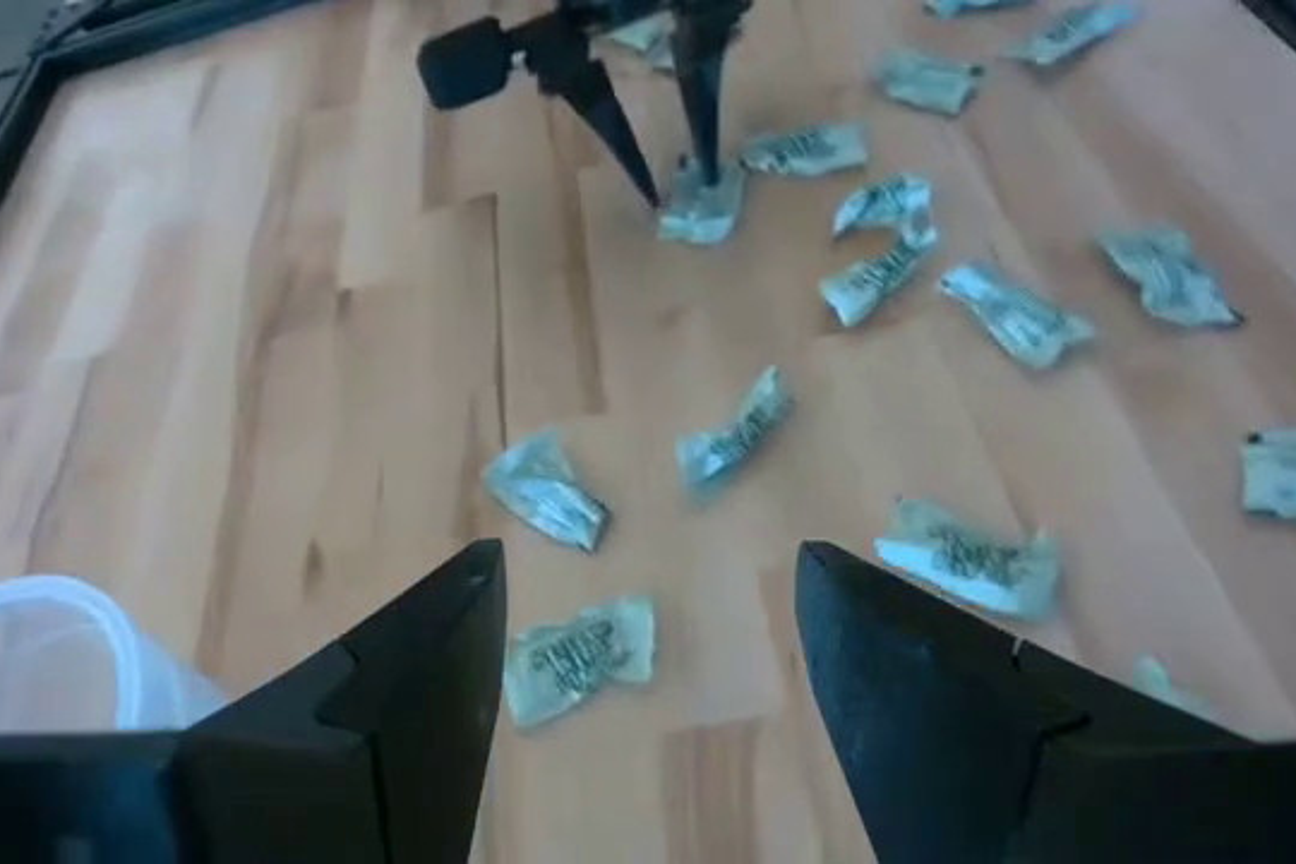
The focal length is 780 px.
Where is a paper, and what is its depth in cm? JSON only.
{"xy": [572, 656], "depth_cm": 26.2}
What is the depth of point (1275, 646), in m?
0.218
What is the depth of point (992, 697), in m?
0.064
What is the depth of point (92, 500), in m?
0.361
